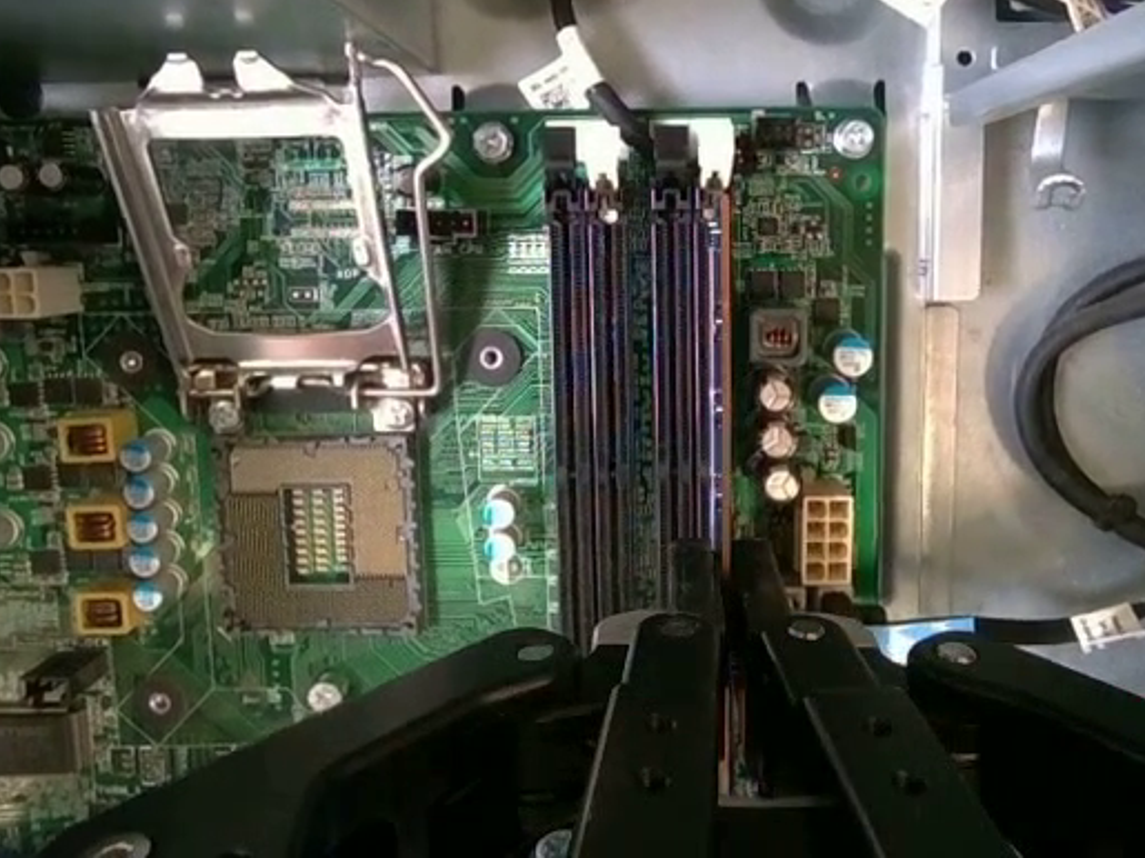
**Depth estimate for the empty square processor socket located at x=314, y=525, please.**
18.4cm from the camera.

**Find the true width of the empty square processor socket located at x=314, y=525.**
Just about 4.0cm.

